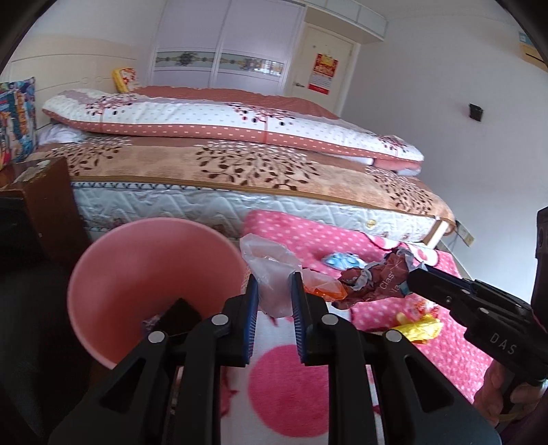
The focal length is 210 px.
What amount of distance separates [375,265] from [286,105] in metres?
1.586

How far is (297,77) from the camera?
2.700m

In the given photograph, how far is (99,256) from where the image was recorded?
206 millimetres

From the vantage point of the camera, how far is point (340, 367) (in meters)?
0.054

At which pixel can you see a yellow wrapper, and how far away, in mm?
(418, 329), 209 mm

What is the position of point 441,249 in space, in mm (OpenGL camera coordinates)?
(1429, -201, -1393)

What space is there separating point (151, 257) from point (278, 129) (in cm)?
59.1

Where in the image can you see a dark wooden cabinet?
(45, 205)

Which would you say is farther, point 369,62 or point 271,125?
point 369,62

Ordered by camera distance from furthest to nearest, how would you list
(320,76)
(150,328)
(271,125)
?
(320,76), (271,125), (150,328)

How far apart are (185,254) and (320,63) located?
358.9 centimetres

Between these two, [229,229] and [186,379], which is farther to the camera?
[229,229]

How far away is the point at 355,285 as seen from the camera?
0.155 meters

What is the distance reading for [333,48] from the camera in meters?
2.414

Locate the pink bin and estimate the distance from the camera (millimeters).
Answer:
[113, 260], 232 millimeters

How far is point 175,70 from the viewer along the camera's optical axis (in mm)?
1862

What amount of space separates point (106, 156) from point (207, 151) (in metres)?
0.324

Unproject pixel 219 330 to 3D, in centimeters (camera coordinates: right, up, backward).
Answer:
(-2.2, -4.0, -7.3)

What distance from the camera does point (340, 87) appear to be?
2.886 m

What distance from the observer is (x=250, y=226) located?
1.143 ft
